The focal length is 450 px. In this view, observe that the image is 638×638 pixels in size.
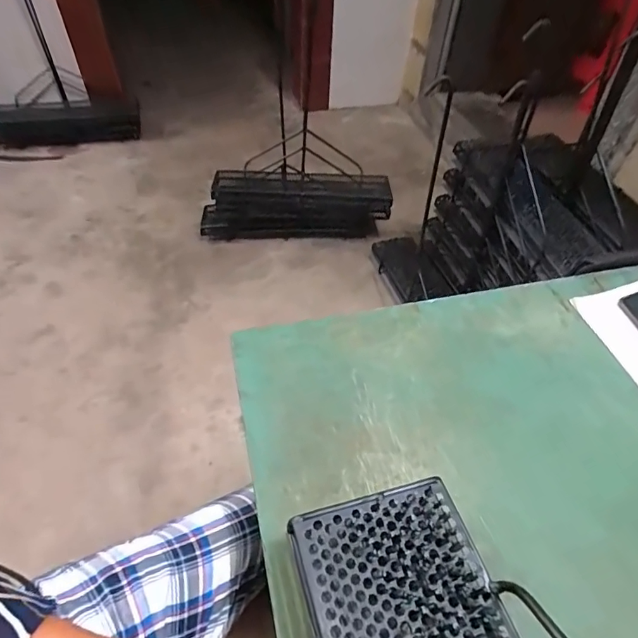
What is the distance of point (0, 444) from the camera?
1169mm

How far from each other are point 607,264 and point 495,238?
1.752 feet

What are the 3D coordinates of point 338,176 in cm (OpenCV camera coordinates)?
(7.3, -52.3, 166.1)

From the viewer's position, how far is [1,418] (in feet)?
3.958

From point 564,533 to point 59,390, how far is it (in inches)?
48.31

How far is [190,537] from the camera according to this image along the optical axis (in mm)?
512

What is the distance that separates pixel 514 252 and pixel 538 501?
86.1cm

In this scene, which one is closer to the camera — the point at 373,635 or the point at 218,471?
the point at 373,635

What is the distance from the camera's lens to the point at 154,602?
0.445 meters

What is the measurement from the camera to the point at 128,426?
3.945 feet

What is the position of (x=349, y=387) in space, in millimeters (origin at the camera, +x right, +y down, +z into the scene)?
(38, 84, 553)

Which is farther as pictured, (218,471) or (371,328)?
(218,471)

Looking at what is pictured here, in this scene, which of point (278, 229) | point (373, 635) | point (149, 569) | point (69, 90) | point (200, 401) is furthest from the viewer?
point (69, 90)

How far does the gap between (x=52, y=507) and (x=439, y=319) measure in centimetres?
105.9

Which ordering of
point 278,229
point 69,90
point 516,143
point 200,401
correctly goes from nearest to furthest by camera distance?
point 516,143 → point 200,401 → point 278,229 → point 69,90

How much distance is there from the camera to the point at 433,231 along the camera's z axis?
1575 millimetres

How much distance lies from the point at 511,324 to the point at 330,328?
0.865ft

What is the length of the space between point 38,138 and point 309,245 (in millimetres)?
1426

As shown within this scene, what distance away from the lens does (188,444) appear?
116.1 cm

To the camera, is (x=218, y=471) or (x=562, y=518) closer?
(x=562, y=518)

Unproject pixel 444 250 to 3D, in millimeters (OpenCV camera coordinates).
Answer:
(425, -230, 1529)

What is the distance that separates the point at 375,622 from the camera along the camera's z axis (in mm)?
343

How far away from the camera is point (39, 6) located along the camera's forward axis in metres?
2.077
